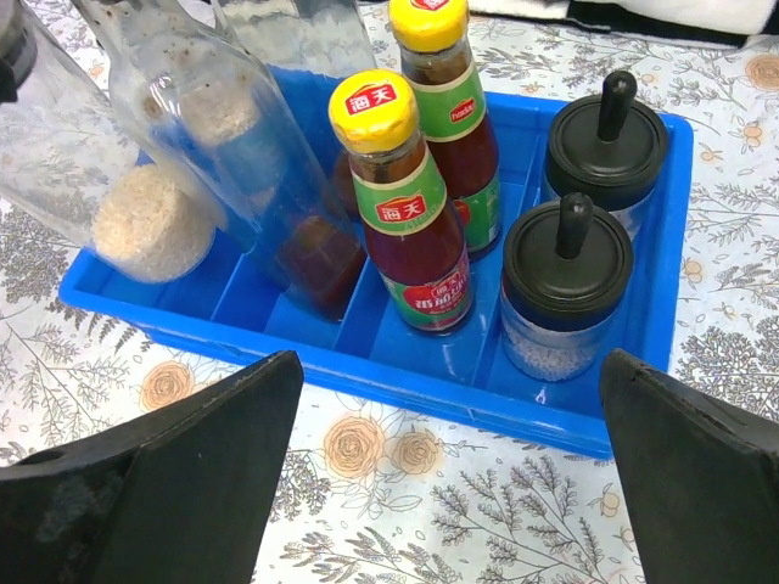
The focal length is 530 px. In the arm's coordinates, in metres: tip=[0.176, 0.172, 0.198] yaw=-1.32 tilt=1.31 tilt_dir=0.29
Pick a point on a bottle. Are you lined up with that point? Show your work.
Bottle: at (412, 219)
Spot straight below the gripper: (492, 460)
Gap right in the picture: about -0.024 m
Gap up in the picture: about 0.086 m
Picture right, in the arm's axes = (cos(yaw), sin(yaw)) = (cos(-1.32), sin(-1.32)) = (0.248, -0.969)
Picture up, in the arm's axes = (-sin(yaw), cos(yaw)) = (0.969, 0.248)
Move = gap right * picture right + gap up * picture up = -0.024 * (0.248, -0.969) + 0.086 * (0.969, 0.248) = (0.077, 0.045) m
New position = tip + move = (0.176, 0.172) + (0.077, 0.045) = (0.253, 0.217) m
Length of the move = sqrt(0.077^2 + 0.045^2) = 0.089 m
Lined up (within 0.02 m)? 0.089 >= 0.02, so no
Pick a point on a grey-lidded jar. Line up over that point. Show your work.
Grey-lidded jar: at (607, 133)
Spot straight below the gripper: (492, 460)
Gap right in the picture: about 0.071 m
Gap up in the picture: about 0.140 m
Picture right, in the arm's axes = (cos(yaw), sin(yaw)) = (cos(-1.32), sin(-1.32)) = (0.248, -0.969)
Picture up, in the arm's axes = (-sin(yaw), cos(yaw)) = (0.969, 0.248)
Move = gap right * picture right + gap up * picture up = 0.071 * (0.248, -0.969) + 0.140 * (0.969, 0.248) = (0.153, -0.034) m
New position = tip + move = (0.176, 0.172) + (0.153, -0.034) = (0.329, 0.138) m
Length of the move = sqrt(0.153^2 + (-0.034)^2) = 0.157 m
Lined up before moving (within 0.02 m)? 0.157 >= 0.02, so no
